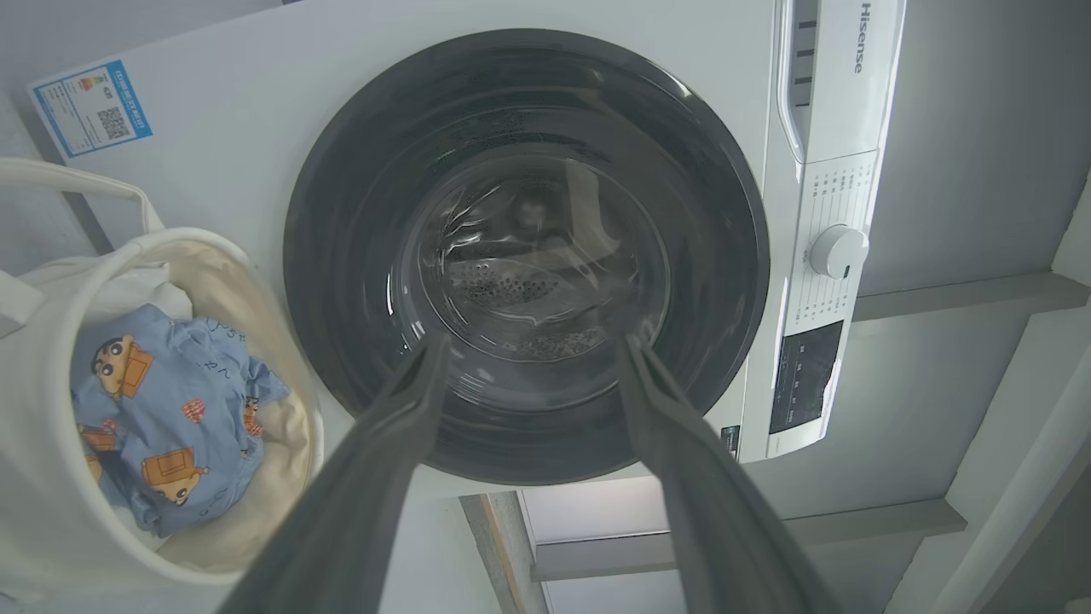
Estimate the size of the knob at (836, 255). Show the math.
Actual size ≈ 5.2 cm
Edge pixels: (830, 276), (847, 226)
Size in pixels = √((847 − 830)² + (276 − 226)²) = 53 px
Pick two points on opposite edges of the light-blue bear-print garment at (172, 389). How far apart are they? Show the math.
Actual size ≈ 20.6 cm
Edge pixels: (139, 309), (222, 512)
Size in pixels = √((222 − 139)² + (512 − 309)²) = 219 px
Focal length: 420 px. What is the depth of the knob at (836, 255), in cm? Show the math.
Distance = focal length × actual size ÷ size in pixels = 420 × 5.2 ÷ 53 = 41.2 cm
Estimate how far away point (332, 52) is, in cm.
35.3
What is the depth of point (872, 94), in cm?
37.8
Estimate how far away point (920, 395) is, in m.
1.616
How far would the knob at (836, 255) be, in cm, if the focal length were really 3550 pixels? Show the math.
Distance = focal length × actual size ÷ size in pixels = 3550 × 5.2 ÷ 53 = 348.3 cm
